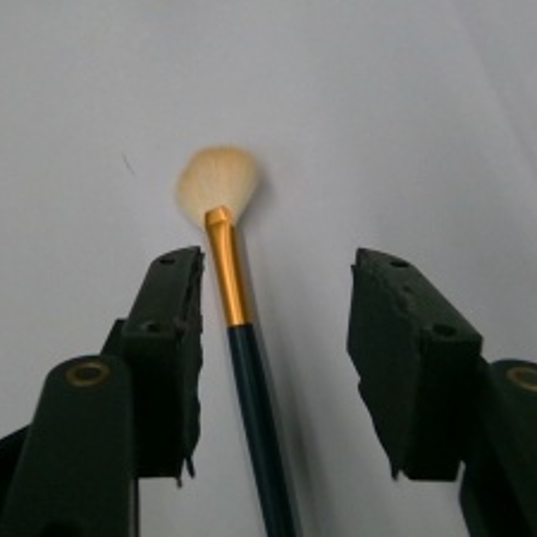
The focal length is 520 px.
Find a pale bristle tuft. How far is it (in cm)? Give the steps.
Location: (218, 182)
Endpoints: (177, 186), (256, 186)
Span in pixels = 256 - 177 = 79 px
Actual span ≈ 2.3 cm
Distance = focal length · actual span / span in pixels = 520 · 2.3 / 79 = 15.1 cm
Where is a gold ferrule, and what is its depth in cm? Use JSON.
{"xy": [218, 218], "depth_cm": 14.8}
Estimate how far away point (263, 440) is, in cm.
13.2
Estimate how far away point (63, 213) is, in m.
0.162
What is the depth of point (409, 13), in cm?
17.5
